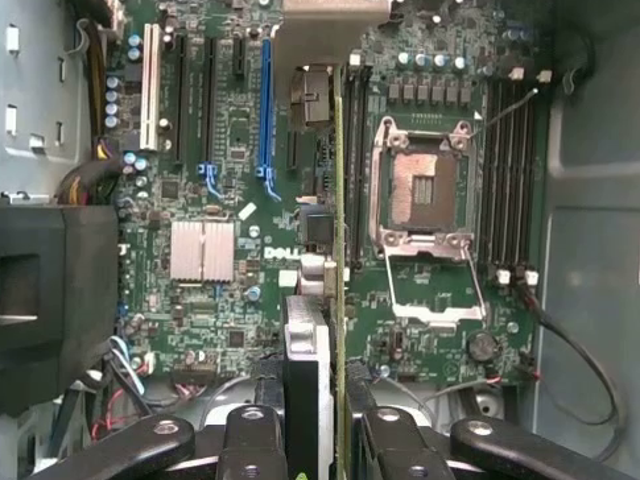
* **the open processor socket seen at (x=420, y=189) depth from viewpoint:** 38.3 cm
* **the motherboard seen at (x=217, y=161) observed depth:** 36.7 cm
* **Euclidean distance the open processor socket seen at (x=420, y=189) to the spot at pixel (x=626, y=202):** 12.7 cm
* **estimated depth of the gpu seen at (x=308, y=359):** 12.9 cm
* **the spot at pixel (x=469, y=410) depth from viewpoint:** 41.9 cm
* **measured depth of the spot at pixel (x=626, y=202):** 31.4 cm
